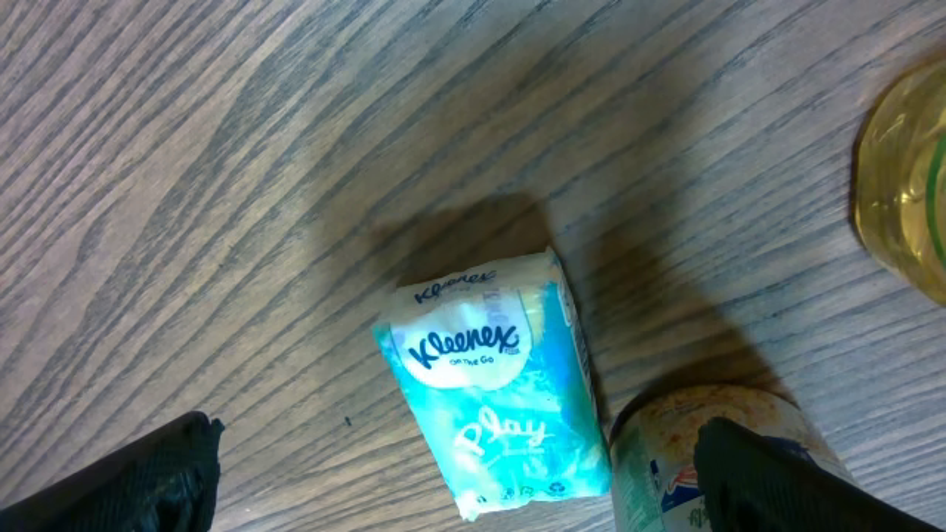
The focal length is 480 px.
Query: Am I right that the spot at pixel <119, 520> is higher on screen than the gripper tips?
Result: no
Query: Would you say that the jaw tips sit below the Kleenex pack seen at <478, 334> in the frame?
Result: yes
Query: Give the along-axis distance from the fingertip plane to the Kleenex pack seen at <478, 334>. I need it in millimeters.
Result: 34 millimeters
